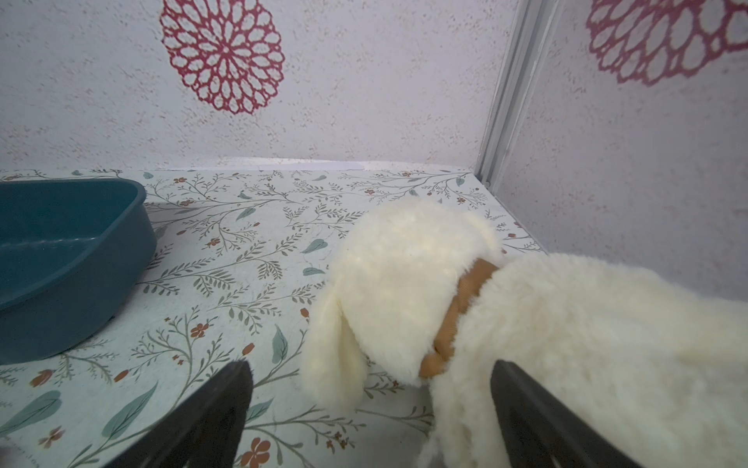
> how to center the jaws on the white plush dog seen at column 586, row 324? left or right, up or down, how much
Approximately 0.089 m to the right and 0.006 m up.
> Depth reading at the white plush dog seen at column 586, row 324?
Around 0.109 m.
